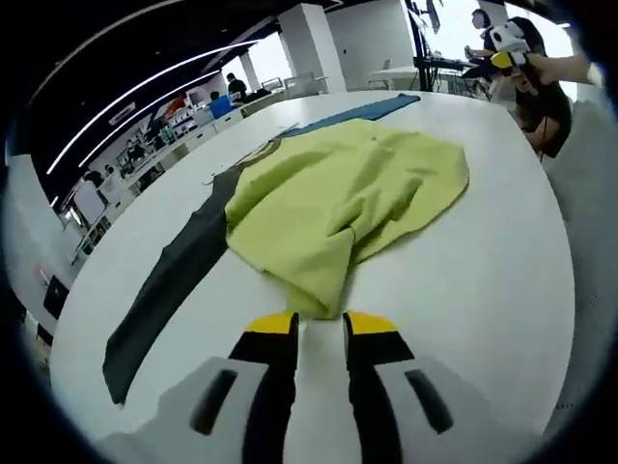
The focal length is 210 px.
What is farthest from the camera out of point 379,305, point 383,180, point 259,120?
point 259,120

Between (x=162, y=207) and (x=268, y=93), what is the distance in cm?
262.7

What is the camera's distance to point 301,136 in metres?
0.38

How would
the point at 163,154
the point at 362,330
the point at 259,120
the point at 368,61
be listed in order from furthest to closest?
1. the point at 368,61
2. the point at 163,154
3. the point at 259,120
4. the point at 362,330

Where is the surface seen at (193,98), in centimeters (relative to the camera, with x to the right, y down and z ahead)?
(-291.4, -302.2, 337.6)

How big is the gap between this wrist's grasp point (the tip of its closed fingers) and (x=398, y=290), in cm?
5.8

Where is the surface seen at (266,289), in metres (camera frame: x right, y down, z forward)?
(-0.042, 0.051, 0.158)

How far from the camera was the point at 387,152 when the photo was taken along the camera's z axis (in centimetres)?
24.1

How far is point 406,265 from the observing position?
140 millimetres

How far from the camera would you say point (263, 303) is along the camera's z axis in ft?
0.49

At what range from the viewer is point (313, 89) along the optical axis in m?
2.27

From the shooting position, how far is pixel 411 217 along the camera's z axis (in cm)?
16.8

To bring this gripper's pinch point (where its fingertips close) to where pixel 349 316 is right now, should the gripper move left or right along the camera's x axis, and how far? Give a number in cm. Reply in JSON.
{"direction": "right", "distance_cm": 1.9}

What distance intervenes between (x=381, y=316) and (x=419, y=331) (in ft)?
0.09

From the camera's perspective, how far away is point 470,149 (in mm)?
227

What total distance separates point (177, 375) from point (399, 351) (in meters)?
0.18

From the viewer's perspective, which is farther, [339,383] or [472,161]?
[472,161]

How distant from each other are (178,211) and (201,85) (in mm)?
7118

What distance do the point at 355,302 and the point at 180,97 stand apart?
7204 millimetres

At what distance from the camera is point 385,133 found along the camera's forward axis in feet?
0.90

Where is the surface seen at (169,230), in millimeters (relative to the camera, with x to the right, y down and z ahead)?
(-258, 5, 285)

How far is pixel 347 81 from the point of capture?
4.01 metres

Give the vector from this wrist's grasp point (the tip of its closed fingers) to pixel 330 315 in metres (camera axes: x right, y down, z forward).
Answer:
(0.011, 0.008, 0.003)

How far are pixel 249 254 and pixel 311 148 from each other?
196mm

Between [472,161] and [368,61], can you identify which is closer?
[472,161]

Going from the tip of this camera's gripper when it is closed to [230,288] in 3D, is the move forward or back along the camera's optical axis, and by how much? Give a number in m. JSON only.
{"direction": "forward", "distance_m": 0.043}

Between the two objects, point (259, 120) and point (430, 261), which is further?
point (259, 120)
